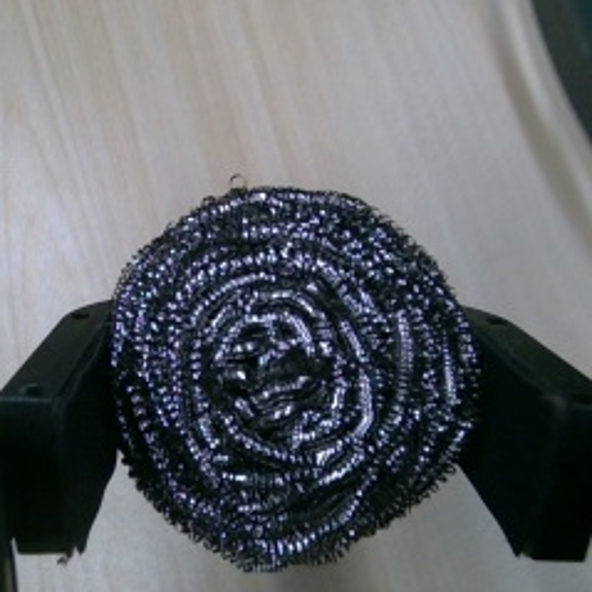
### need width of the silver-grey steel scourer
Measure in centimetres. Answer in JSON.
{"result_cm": 5.4}

